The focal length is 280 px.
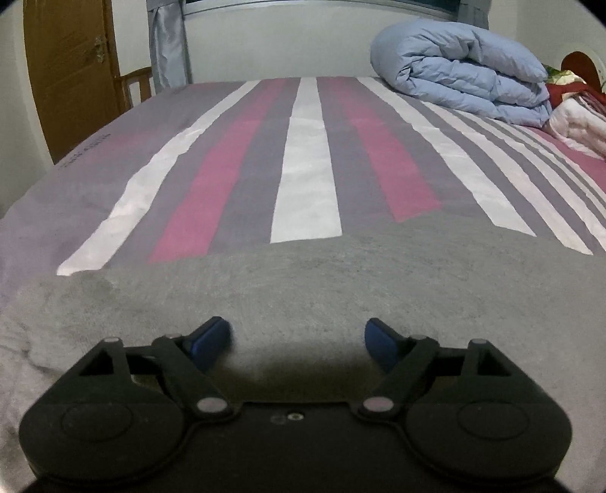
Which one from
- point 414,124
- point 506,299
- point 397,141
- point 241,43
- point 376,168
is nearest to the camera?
point 506,299

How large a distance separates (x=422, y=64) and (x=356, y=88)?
206 mm

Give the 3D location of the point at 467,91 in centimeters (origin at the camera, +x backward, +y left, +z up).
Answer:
(-54.9, -44.9, 44.0)

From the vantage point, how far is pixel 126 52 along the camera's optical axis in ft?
3.443

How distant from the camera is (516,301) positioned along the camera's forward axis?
0.145 meters

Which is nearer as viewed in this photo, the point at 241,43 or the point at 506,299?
the point at 506,299

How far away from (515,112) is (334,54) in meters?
1.022

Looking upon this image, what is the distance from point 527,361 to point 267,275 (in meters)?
0.168

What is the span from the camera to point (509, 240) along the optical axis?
179mm

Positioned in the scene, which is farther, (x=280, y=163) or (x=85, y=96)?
(x=85, y=96)

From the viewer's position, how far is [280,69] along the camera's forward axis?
1.254 metres

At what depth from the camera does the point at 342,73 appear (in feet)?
4.164

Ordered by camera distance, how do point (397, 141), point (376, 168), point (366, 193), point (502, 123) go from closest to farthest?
1. point (366, 193)
2. point (376, 168)
3. point (397, 141)
4. point (502, 123)

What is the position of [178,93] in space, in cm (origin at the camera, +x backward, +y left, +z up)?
(-79.6, 41.2, 57.1)

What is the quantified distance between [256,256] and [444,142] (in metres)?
0.356

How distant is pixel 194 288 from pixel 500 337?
7.25 inches

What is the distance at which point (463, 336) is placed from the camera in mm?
132

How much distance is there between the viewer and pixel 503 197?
0.255 meters

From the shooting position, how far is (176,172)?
1.036 feet

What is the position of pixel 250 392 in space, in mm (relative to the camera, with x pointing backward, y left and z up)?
(-118, 21, -61)

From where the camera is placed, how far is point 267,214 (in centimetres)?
23.8

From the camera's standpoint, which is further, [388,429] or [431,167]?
[431,167]

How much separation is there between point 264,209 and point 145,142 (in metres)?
0.347
